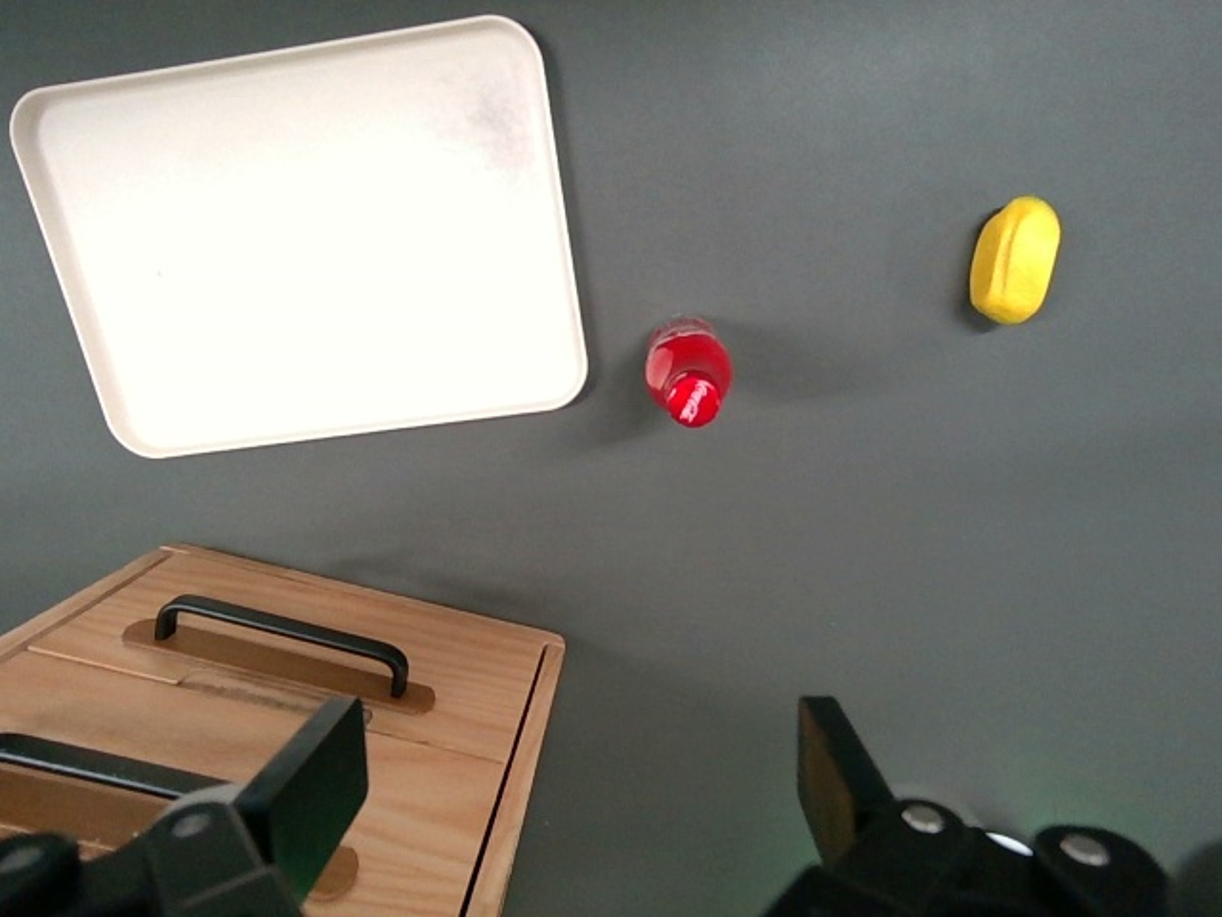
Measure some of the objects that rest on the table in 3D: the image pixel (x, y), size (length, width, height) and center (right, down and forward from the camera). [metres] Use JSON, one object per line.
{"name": "red bottle", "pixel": [688, 371], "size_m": [0.046, 0.044, 0.180], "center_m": [0.045, -0.064, 0.452]}
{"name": "yellow plastic object", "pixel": [1014, 255], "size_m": [0.079, 0.041, 0.046], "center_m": [0.266, -0.134, 0.491]}

